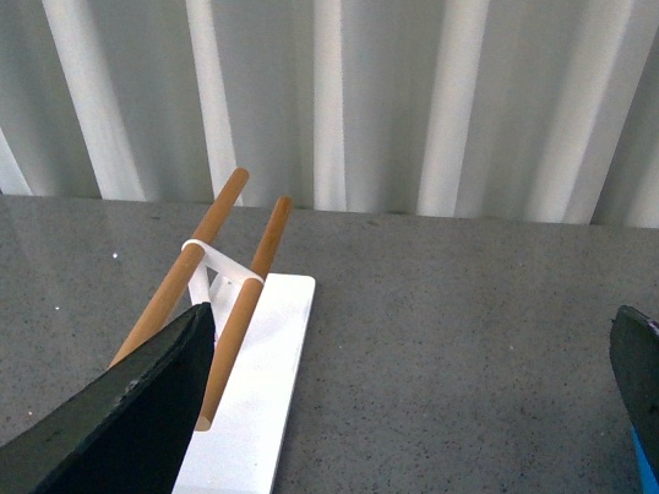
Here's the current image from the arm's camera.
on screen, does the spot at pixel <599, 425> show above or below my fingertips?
The spot at pixel <599, 425> appears below the fingertips in the 2D image.

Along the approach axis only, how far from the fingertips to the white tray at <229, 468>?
The white tray at <229, 468>: 14.2 cm.

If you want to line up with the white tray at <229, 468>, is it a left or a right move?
Confirmed: left.

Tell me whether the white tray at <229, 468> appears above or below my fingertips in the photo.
In the photo, the white tray at <229, 468> is below the fingertips.

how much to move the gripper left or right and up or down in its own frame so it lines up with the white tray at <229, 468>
Move the gripper 10.7 cm left and 26.6 cm down.

